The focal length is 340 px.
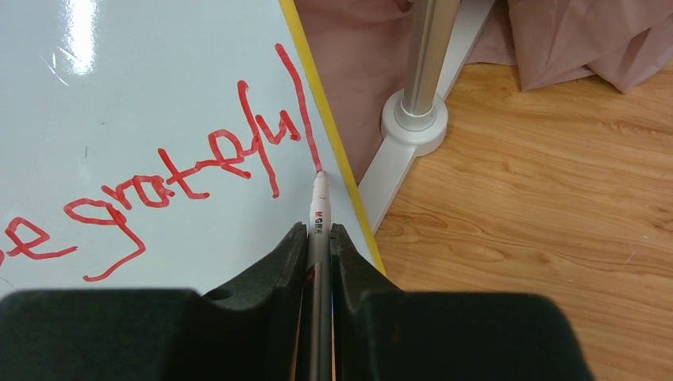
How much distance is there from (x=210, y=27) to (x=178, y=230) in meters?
0.104

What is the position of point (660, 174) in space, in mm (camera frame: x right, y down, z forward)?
(278, -12, 287)

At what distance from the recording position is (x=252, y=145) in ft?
0.540

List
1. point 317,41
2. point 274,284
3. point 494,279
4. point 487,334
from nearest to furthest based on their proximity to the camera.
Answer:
point 487,334, point 274,284, point 494,279, point 317,41

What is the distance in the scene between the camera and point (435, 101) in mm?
298

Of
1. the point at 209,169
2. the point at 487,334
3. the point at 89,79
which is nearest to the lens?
the point at 487,334

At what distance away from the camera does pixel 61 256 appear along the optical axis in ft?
0.581

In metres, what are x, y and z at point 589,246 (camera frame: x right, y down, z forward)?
(0.210, 0.047, 0.276)

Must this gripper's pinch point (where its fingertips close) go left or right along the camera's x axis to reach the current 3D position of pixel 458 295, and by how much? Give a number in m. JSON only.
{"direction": "right", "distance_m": 0.019}

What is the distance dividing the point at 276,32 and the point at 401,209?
0.200 m

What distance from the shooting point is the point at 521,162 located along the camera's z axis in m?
0.304

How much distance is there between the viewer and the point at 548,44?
0.277m

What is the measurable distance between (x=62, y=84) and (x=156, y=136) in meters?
0.039

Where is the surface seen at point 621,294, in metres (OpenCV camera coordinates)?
(0.225, 0.083, 0.263)

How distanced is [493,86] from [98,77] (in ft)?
1.052

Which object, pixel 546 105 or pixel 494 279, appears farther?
pixel 546 105

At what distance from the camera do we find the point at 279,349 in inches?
2.86

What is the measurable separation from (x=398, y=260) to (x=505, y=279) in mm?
86

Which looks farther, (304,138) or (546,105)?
(546,105)

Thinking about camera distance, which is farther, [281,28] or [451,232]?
[451,232]

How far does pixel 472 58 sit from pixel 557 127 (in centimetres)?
10.3

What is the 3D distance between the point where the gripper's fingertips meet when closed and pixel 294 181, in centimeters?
4.1

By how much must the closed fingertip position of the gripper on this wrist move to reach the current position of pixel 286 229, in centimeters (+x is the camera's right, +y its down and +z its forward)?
(-2.0, 0.4, 4.6)

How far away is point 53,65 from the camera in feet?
0.434

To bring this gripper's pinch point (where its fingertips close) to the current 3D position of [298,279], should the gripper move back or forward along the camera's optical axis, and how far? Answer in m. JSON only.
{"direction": "back", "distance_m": 0.048}

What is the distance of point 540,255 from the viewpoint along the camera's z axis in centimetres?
27.8

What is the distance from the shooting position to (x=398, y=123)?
11.53 inches
